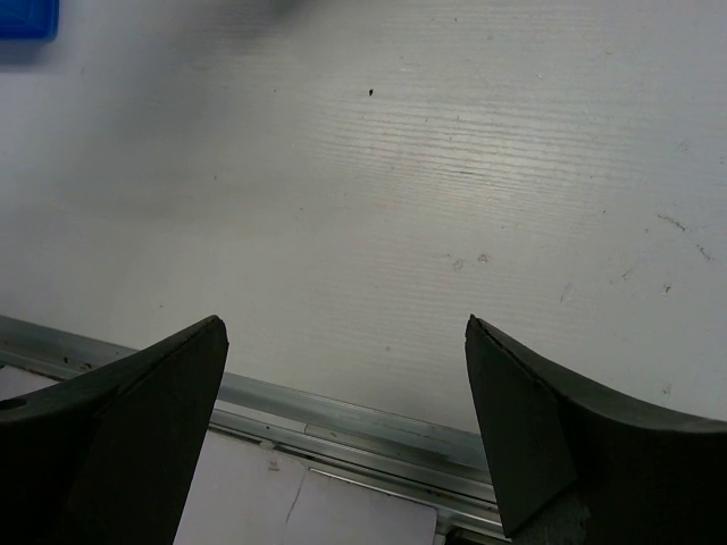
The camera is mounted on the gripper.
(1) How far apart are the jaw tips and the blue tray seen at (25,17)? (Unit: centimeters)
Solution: I'd put it at 36.3 cm.
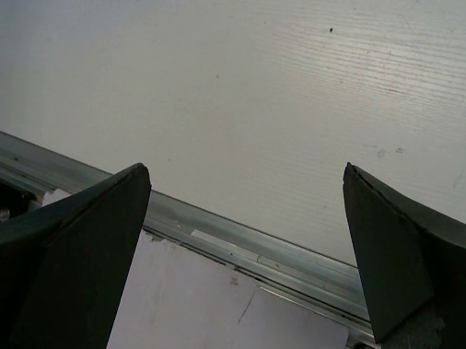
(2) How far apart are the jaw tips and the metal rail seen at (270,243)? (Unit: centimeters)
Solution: I'd put it at 20.9 cm.
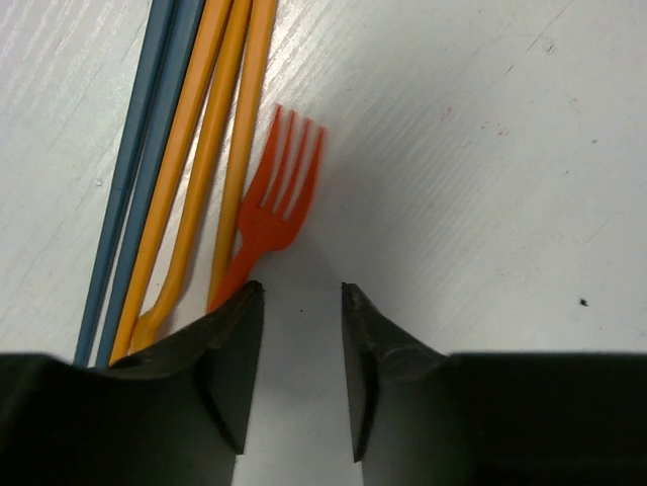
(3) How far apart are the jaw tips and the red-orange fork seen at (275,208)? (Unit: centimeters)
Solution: I'd put it at 3.3 cm.
